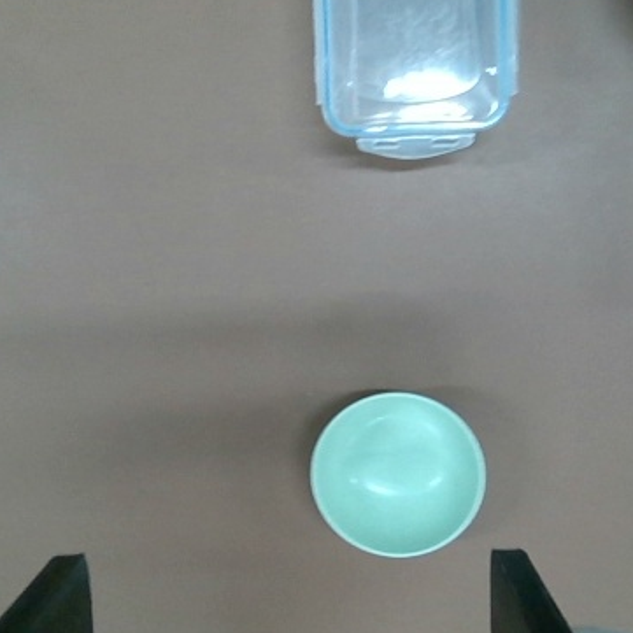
Is the green bowl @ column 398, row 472 less than 72 cm from where the fingers end?
yes
